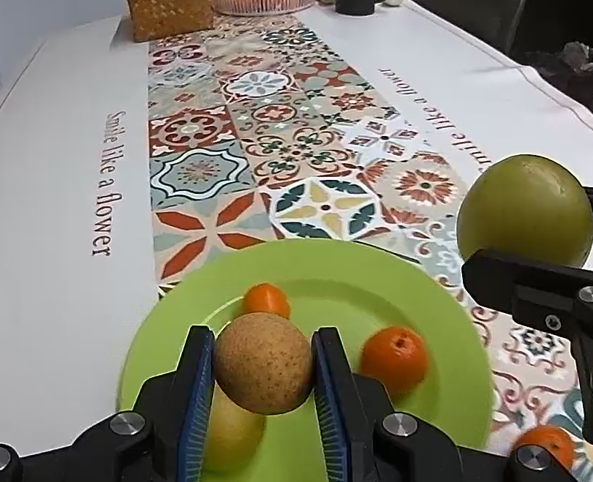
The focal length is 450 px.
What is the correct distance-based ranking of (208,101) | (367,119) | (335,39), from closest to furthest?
(367,119)
(208,101)
(335,39)

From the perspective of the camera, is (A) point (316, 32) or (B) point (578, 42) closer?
(A) point (316, 32)

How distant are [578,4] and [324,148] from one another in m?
2.270

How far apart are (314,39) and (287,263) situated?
53.4 centimetres

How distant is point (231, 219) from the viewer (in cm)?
38.0

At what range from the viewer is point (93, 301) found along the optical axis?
31.7 cm

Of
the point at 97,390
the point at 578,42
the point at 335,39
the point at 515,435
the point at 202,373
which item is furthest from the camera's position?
the point at 578,42

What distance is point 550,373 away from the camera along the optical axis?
0.854 feet

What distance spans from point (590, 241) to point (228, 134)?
416 millimetres

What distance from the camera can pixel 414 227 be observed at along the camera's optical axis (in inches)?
14.43

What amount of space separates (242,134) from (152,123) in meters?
0.122

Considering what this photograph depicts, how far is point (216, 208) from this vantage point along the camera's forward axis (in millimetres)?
392

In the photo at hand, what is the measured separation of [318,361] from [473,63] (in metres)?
0.675

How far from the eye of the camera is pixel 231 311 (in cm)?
29.5

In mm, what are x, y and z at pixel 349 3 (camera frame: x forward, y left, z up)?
(808, -113, 473)

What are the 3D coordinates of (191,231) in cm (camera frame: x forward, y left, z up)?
(37.1, 8.8, 0.8)

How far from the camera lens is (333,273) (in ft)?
1.026

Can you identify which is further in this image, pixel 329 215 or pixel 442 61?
pixel 442 61

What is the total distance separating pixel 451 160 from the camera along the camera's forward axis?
43.8 cm

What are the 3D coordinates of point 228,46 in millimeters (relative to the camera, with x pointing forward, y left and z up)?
(701, 111, 327)

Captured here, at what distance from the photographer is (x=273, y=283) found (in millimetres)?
310

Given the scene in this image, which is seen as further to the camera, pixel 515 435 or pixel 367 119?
pixel 367 119

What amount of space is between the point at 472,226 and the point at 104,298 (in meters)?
0.276
